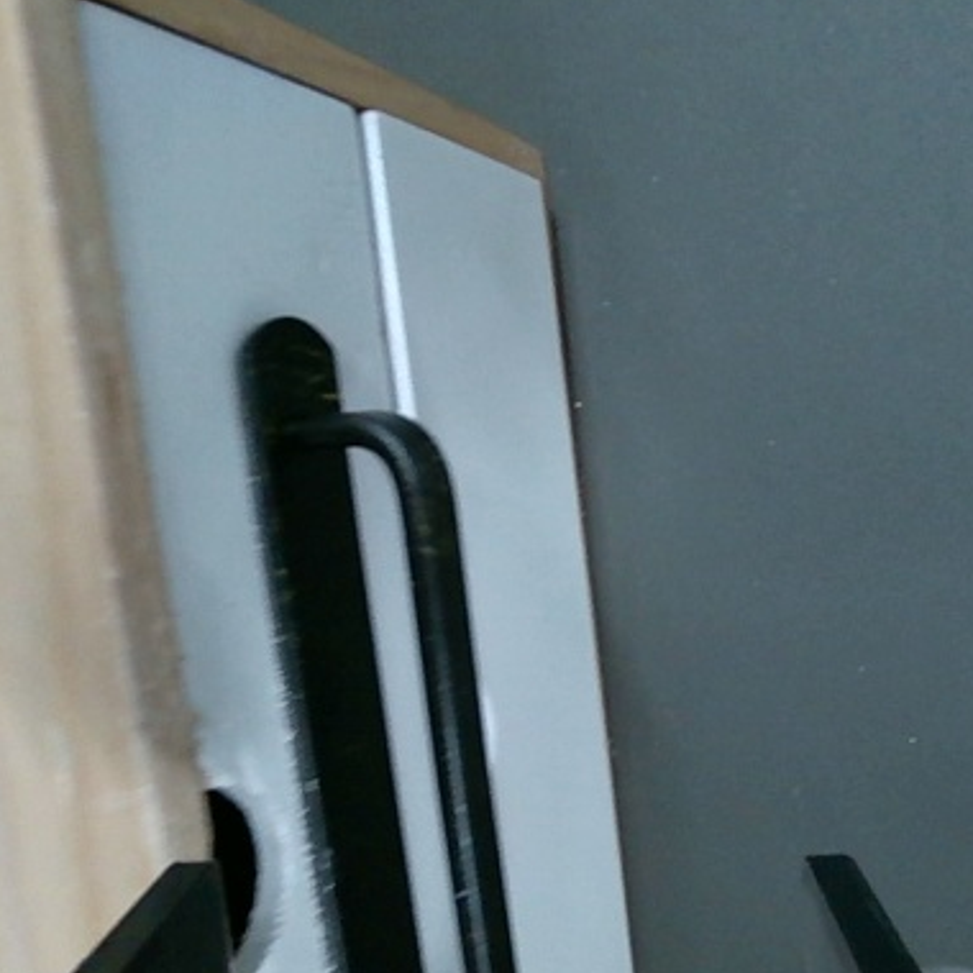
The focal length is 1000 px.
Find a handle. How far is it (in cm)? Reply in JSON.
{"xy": [290, 372], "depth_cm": 20.7}
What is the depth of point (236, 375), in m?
0.20
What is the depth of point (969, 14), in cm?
29.2
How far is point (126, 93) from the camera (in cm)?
17.1
